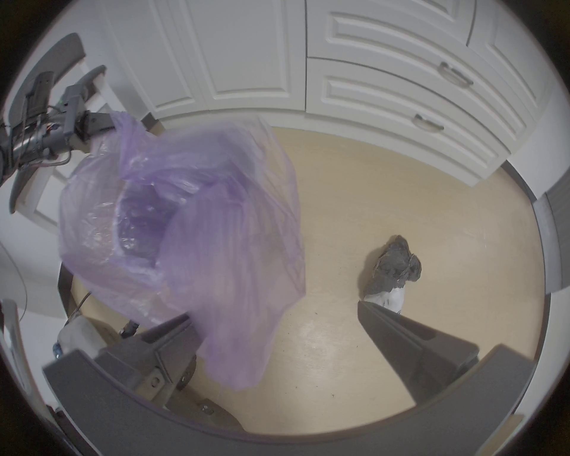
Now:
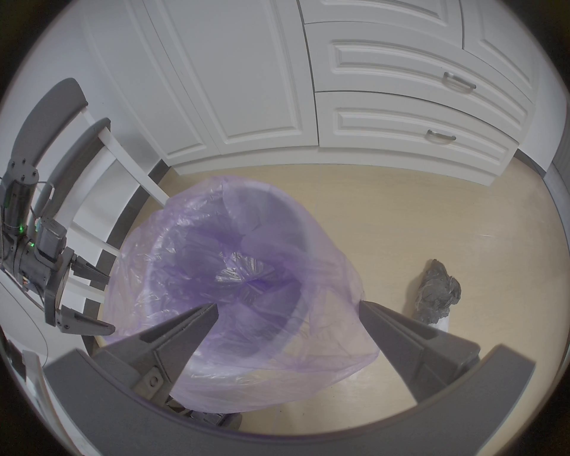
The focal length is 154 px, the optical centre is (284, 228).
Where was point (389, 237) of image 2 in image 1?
[357, 206]
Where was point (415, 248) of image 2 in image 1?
[382, 222]
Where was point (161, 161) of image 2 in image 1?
[149, 114]
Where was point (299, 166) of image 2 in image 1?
[284, 130]
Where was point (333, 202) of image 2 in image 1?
[309, 166]
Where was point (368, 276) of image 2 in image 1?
[330, 238]
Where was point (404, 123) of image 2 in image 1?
[393, 102]
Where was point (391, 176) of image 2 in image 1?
[372, 152]
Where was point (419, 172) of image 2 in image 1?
[402, 156]
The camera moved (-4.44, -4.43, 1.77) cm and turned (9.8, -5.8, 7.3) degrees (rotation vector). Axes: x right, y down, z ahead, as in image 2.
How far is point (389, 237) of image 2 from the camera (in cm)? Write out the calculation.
Match in image 1: (357, 206)
Lens distortion: too large to triangulate
Depth by eye ≈ 35.8 cm
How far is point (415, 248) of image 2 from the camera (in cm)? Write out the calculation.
Match in image 1: (382, 222)
Lens distortion: too large to triangulate
Depth by eye ≈ 32.5 cm
